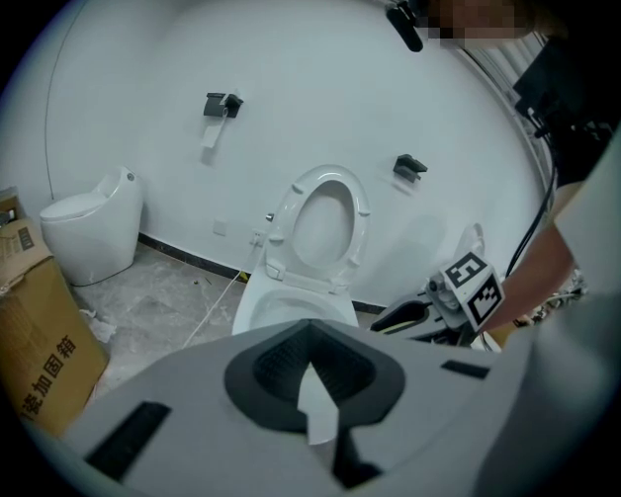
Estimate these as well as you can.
Is point [306, 350] at a shallower depth than point [244, 253]? Return a boolean.

true

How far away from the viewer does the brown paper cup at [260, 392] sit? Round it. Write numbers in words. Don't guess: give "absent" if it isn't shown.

absent

Measure the straight-line distance from point [433, 166] to the toilet at [292, 300]. Round it. Write numbers in words. Don't guess: give "absent" if it isn't shown.

one hundred nineteen centimetres

